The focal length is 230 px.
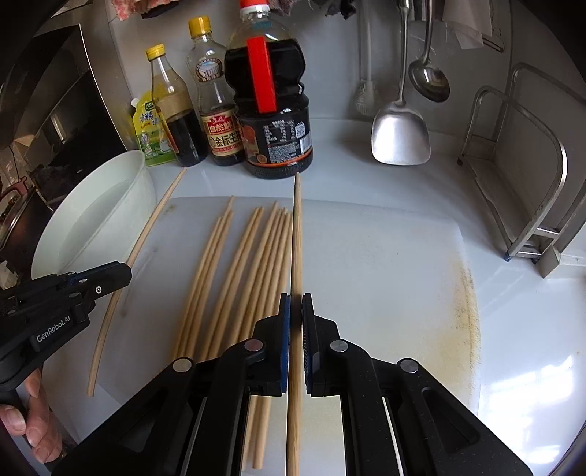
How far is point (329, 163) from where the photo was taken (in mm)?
320

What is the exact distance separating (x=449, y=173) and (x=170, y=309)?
16.92 inches

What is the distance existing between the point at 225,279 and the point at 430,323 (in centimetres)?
18.6

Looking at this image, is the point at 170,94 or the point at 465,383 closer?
the point at 465,383

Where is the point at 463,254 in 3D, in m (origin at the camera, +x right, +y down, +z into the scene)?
(0.180, 0.005, 0.190)

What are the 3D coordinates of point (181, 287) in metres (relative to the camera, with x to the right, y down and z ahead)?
(-0.112, 0.037, 0.203)

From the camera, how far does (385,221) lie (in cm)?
22.4

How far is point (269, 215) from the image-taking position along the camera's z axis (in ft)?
0.784

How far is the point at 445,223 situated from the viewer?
0.707ft

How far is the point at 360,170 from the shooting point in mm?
303

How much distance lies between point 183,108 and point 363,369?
408 millimetres

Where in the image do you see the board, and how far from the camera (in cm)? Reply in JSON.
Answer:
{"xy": [384, 256], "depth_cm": 19.9}

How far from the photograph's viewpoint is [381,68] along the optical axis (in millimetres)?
245

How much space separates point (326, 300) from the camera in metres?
0.181

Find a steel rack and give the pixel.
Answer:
[519, 175]

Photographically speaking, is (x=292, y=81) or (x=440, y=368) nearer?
(x=440, y=368)

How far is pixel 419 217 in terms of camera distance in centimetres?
22.3

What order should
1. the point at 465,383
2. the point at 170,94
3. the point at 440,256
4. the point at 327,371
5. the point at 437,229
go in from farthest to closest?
the point at 170,94
the point at 437,229
the point at 440,256
the point at 465,383
the point at 327,371

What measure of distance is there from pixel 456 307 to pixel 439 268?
0.042 metres
